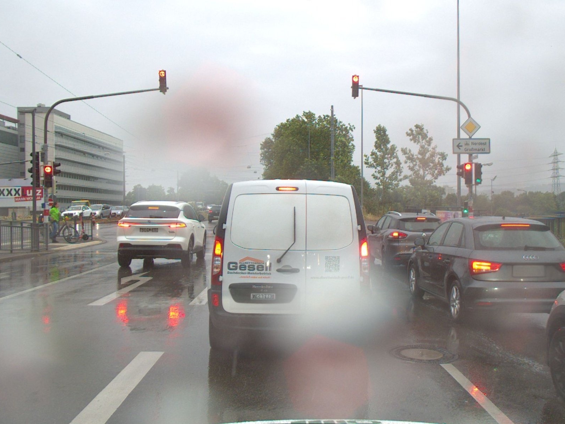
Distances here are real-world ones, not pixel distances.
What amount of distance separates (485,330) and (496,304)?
1.19ft

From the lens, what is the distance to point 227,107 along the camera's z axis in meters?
5.73

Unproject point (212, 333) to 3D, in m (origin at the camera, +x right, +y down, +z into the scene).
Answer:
(-0.70, 1.14, 5.68)

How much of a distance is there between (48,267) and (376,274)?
2018 cm

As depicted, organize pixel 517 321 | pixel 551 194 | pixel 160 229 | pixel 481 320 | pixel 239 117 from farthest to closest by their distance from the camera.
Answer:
pixel 551 194, pixel 160 229, pixel 481 320, pixel 517 321, pixel 239 117

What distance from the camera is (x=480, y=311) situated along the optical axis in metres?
7.25

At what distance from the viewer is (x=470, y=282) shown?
7312 mm

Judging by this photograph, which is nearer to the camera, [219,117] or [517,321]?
[219,117]

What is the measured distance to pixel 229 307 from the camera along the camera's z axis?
573 centimetres

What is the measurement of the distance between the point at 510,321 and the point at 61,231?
20.4 metres

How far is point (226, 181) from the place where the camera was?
5.79 meters

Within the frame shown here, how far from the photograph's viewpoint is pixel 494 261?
7.27 m

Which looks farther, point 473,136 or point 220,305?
point 473,136

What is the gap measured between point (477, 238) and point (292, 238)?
2.95 metres

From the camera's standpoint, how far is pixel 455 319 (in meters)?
7.62

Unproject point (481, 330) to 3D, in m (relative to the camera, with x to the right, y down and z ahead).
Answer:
(2.51, 1.43, 7.13)

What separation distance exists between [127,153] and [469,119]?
47.8 feet

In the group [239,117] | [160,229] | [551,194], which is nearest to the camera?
[239,117]

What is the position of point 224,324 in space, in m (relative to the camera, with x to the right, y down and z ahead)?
(-0.57, 1.06, 5.69)

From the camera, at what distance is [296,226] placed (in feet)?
18.9

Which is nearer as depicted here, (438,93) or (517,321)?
(517,321)

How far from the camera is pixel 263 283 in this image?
226 inches

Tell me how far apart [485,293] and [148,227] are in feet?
30.3
